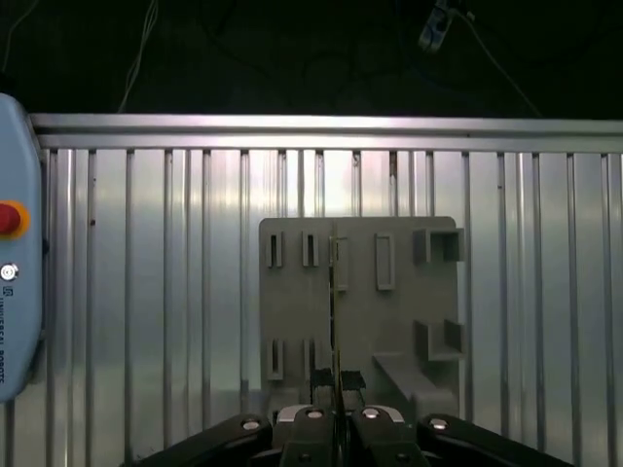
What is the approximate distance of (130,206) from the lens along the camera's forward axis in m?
0.404

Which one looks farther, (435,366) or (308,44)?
(308,44)

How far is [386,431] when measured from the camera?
0.106 meters

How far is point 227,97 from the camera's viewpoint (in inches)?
47.57

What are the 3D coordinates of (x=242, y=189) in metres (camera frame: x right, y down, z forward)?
(-0.071, -0.053, 0.409)

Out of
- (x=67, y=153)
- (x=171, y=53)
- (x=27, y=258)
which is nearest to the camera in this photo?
(x=27, y=258)

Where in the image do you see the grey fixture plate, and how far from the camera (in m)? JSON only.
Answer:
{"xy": [389, 322], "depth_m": 0.399}

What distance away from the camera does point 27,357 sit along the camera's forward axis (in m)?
0.362

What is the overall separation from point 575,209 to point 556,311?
0.375 feet

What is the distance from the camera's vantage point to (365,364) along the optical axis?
1.301ft

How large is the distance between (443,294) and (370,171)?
0.150 metres

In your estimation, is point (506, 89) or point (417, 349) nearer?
point (417, 349)

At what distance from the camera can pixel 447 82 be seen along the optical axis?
123.9 centimetres

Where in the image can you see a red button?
[11,219]

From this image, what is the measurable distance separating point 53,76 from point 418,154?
1.283 metres

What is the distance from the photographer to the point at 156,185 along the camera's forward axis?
40.3cm

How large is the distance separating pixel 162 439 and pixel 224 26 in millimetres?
1215

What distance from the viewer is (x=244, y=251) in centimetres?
40.5

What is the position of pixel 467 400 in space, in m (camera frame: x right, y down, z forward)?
(0.168, 0.172, 0.408)
